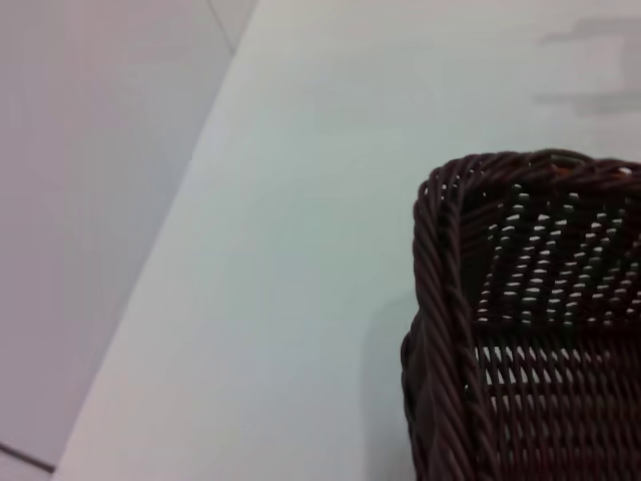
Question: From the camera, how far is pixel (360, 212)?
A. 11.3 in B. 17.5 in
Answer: B.

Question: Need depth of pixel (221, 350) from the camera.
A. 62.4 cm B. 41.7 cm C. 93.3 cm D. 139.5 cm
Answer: B.

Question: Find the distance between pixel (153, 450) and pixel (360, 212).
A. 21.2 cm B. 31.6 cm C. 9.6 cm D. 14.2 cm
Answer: A.

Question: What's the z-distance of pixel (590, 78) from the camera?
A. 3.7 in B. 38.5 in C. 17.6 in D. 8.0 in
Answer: C.

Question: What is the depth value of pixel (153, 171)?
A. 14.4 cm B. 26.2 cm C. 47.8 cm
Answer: C.

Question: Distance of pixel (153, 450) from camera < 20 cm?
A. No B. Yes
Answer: A.

